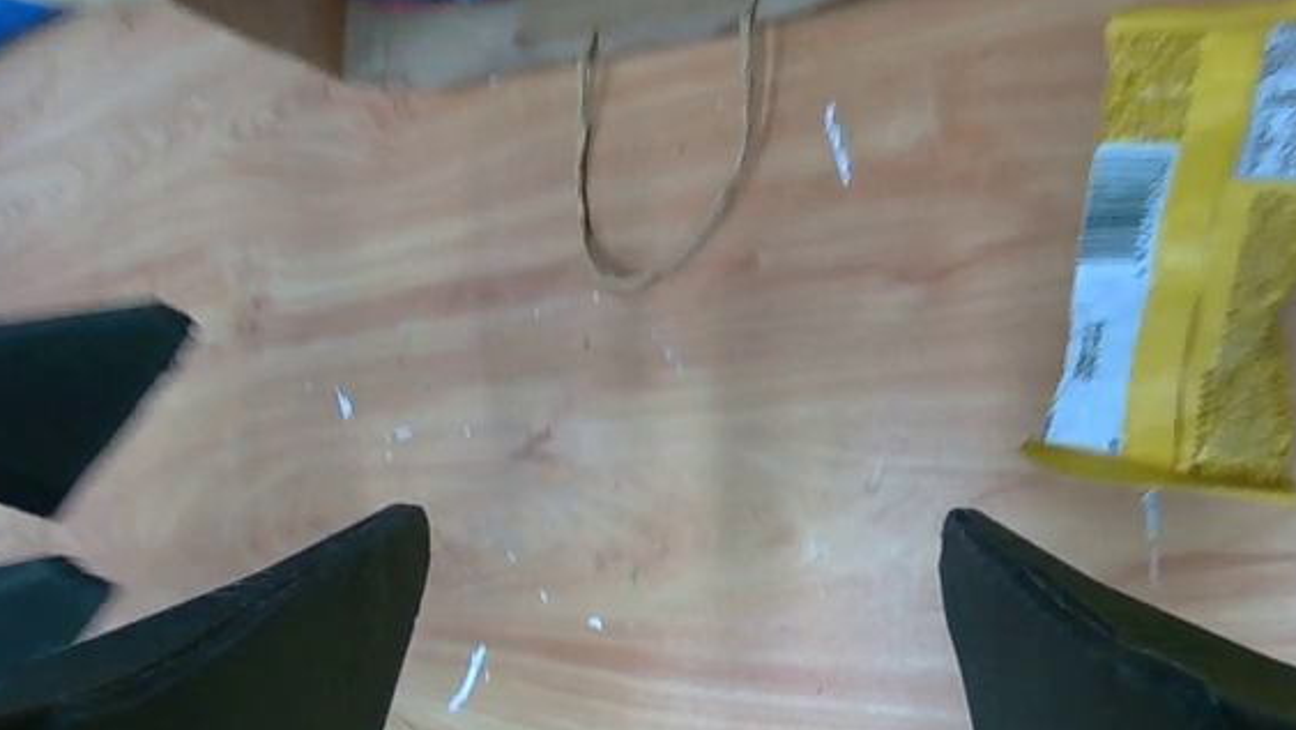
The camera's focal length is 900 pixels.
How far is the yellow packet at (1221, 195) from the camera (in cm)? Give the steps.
Real span: about 11.8 cm
Edge pixels: (1164, 483), (1260, 2)
Span in the image = sqrt((1260 - 1164)^2 + (483 - 2)^2) = 490 px
Distance = focal length * real span / span in the image = 900 * 11.8 / 490 = 21.7 cm
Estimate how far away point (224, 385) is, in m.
0.45
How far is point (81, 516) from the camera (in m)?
0.53
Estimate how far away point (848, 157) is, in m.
0.28
